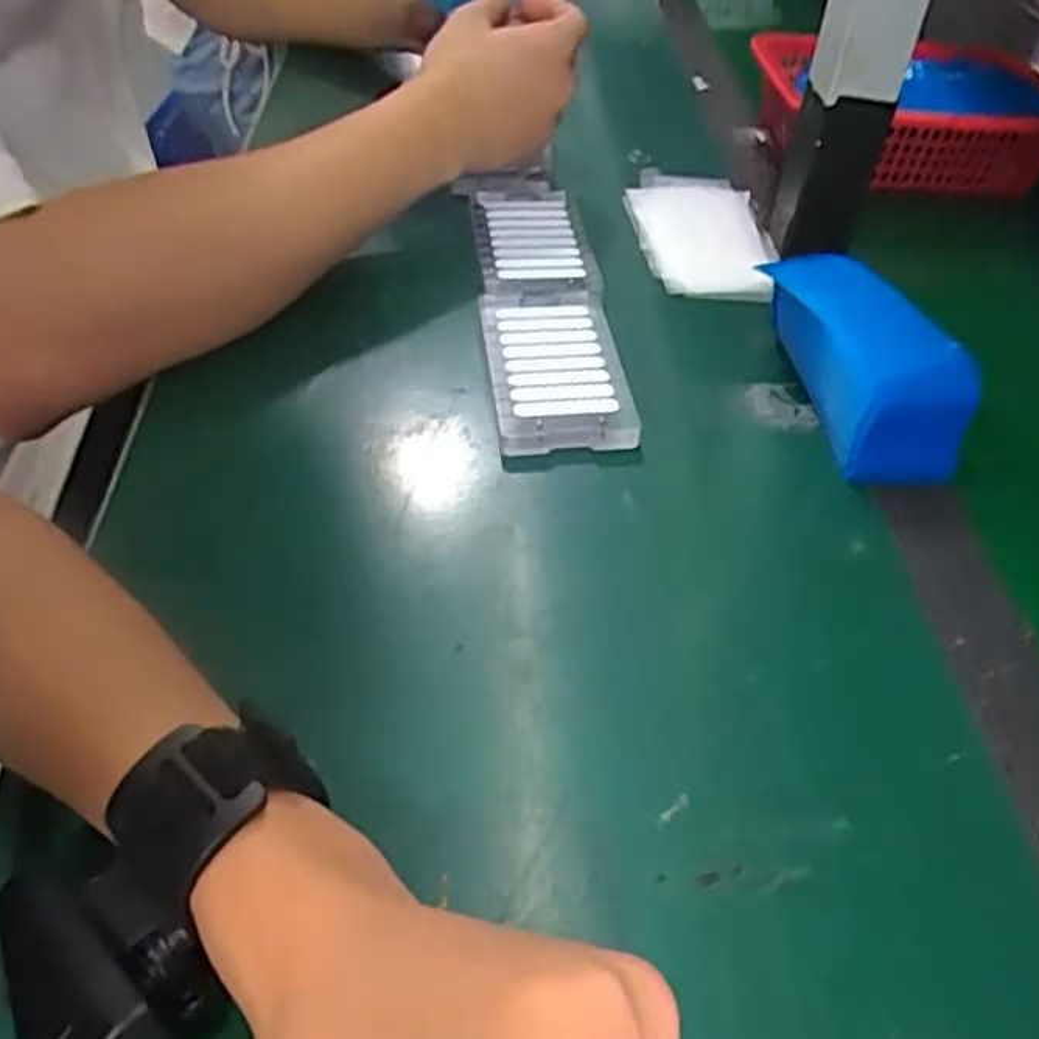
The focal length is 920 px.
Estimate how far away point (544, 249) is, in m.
0.55
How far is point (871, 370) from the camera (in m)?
0.45
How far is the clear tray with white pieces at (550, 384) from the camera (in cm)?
47.7
